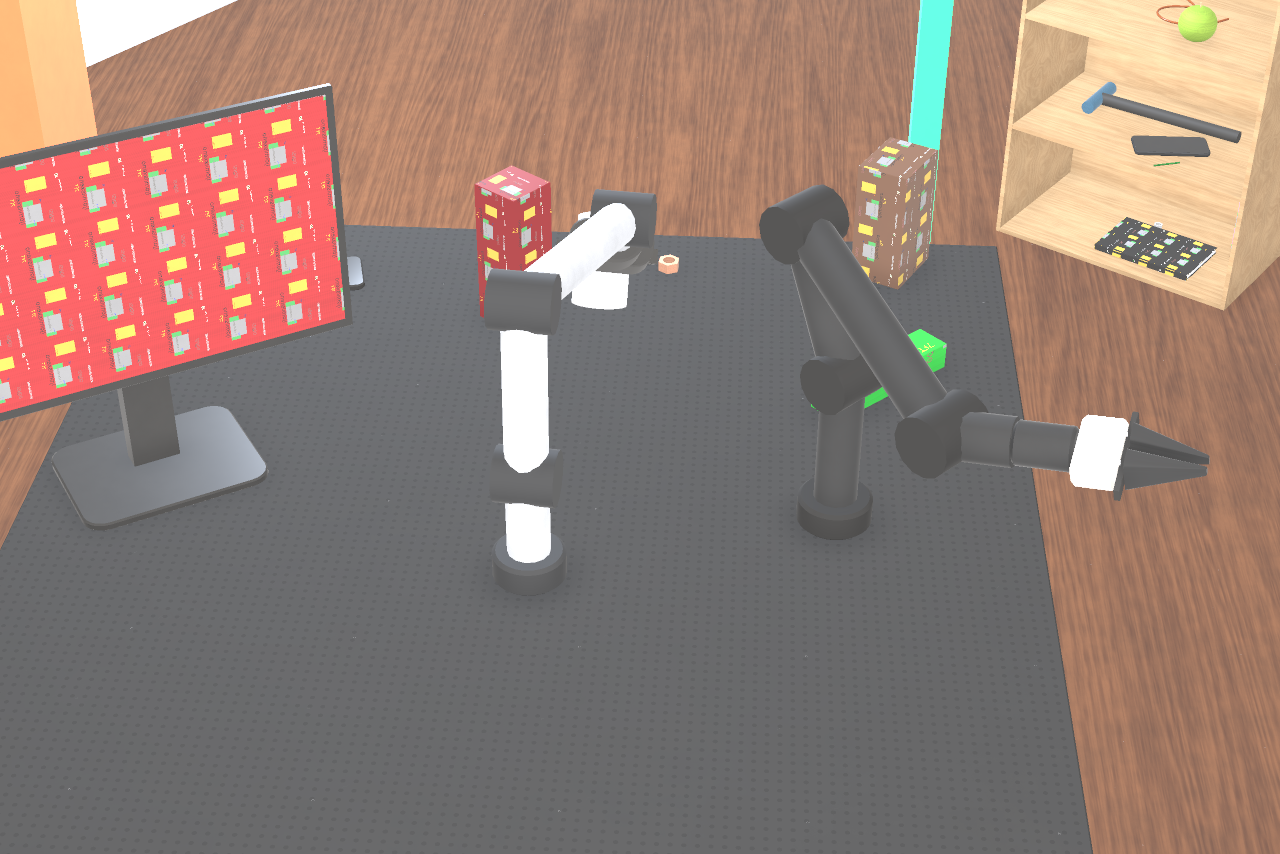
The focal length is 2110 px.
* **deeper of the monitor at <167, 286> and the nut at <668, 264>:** nut
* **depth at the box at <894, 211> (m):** 2.7
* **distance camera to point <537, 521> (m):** 2.3
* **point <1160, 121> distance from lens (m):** 4.2
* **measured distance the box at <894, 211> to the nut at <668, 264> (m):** 0.3
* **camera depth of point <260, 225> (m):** 2.4
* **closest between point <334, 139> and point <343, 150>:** point <334, 139>
